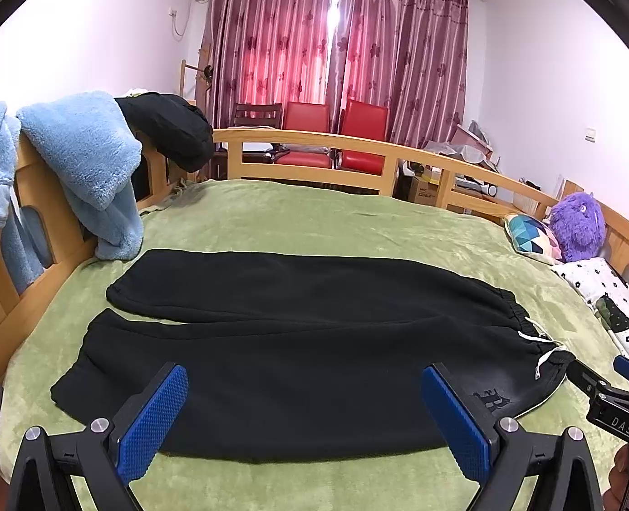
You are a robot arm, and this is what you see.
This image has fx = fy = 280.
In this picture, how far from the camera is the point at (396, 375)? 37 cm.
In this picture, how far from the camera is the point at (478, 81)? 200 cm.
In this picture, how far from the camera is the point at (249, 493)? 21 cm.
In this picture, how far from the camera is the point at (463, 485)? 22 cm.
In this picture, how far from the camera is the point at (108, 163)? 44 cm.
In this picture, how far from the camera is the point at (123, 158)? 47 cm.
